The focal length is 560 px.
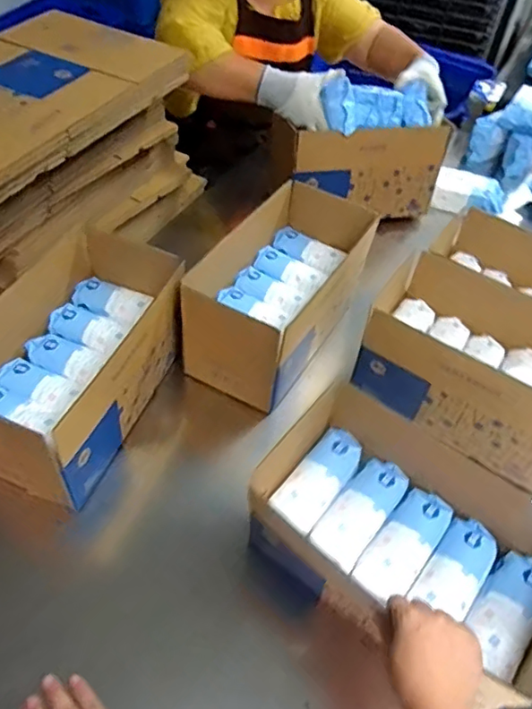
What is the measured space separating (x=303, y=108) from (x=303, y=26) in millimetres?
336

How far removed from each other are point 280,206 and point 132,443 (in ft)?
1.543

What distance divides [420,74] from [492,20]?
1.161m

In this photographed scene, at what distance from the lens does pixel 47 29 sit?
0.907 meters

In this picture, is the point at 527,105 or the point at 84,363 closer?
the point at 84,363

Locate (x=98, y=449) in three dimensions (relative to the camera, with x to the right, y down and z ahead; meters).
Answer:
(-0.220, 0.126, 0.732)

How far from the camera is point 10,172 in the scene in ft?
2.295

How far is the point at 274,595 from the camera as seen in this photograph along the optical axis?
77.9 centimetres

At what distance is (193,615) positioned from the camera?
0.792m

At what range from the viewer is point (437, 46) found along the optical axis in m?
2.120

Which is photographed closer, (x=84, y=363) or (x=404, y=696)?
(x=404, y=696)

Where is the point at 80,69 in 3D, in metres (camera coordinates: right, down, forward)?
(-0.288, -0.442, 0.880)

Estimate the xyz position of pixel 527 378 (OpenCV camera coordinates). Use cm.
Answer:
(38.9, 3.6, 82.2)

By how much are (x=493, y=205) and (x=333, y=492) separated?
2.905 feet

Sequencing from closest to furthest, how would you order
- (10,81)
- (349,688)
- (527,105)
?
1. (349,688)
2. (10,81)
3. (527,105)

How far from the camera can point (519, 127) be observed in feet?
4.424

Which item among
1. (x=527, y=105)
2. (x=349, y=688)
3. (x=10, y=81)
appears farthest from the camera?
(x=527, y=105)

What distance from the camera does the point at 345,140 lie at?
3.599 feet

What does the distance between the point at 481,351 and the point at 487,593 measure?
37.5 cm

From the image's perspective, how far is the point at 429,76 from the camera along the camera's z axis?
1.111 m

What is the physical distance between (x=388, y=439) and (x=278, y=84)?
678 mm

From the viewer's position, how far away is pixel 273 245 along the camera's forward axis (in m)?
1.000

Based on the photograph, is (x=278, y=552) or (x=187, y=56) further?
(x=187, y=56)
